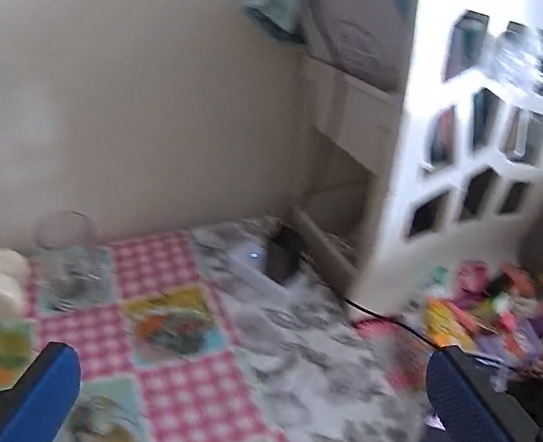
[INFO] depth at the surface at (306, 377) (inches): 18.8
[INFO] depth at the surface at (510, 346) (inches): 19.2
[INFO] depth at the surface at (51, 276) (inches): 19.5
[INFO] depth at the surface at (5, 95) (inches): 19.0
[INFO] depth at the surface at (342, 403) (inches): 17.6
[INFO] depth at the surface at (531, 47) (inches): 17.4
